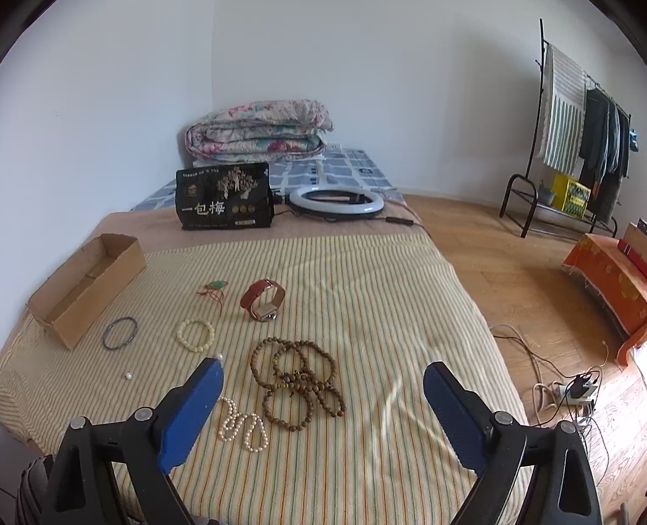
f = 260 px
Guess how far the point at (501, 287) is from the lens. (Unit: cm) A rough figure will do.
103
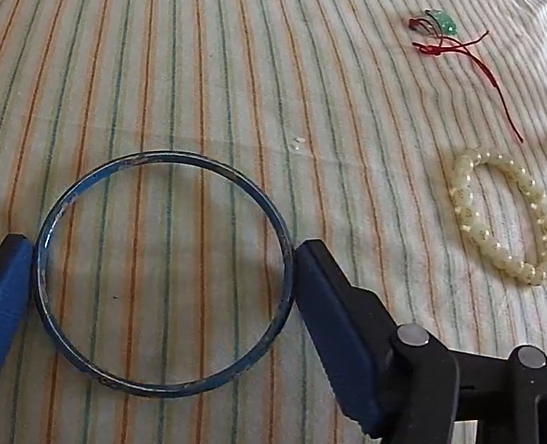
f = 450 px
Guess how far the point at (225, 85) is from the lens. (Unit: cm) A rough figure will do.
16
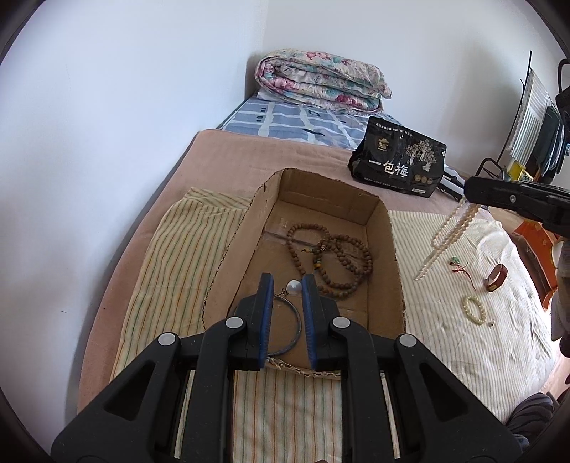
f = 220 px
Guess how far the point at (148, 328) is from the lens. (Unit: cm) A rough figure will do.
19
